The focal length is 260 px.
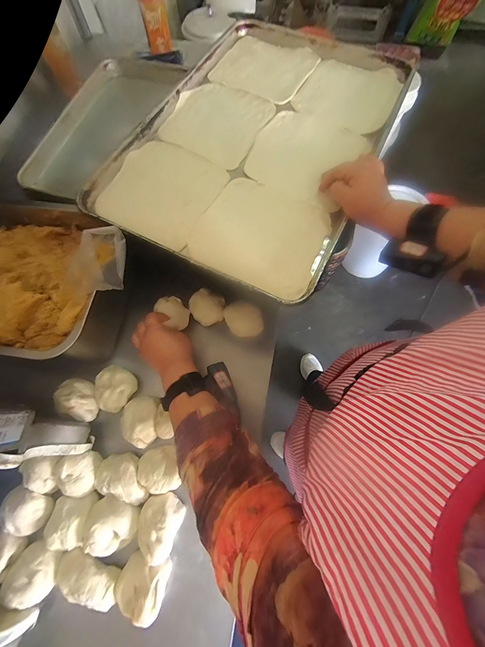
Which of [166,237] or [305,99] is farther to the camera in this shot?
[305,99]

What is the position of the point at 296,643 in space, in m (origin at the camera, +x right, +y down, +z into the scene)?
(0.031, 0.187, 0.151)

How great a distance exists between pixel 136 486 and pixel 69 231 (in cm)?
44.8

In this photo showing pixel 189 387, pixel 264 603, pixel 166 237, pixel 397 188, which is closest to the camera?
pixel 264 603

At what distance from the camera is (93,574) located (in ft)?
1.197

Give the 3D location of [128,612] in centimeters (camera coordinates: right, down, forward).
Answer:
(-15.7, 39.7, 35.6)

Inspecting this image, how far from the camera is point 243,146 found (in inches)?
18.46

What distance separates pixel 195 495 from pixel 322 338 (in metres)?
1.136

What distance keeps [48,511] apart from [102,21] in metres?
1.532

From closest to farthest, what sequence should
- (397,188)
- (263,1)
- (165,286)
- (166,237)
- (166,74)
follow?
(166,237) < (165,286) < (166,74) < (397,188) < (263,1)

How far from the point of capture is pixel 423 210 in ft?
1.046

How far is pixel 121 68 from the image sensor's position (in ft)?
1.923

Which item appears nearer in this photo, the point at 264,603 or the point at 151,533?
the point at 264,603

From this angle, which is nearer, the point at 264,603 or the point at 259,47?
the point at 264,603

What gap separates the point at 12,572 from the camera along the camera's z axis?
36.3 centimetres

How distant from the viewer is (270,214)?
0.429 meters

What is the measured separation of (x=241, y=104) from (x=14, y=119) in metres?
0.731

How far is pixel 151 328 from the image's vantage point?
16.52 inches

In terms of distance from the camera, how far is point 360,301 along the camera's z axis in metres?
1.367

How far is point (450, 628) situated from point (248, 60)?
0.813 meters

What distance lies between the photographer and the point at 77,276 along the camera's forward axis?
320 mm

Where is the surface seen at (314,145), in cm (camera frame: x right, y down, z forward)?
(13.2, -32.4, 47.2)

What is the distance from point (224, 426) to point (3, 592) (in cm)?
39.0
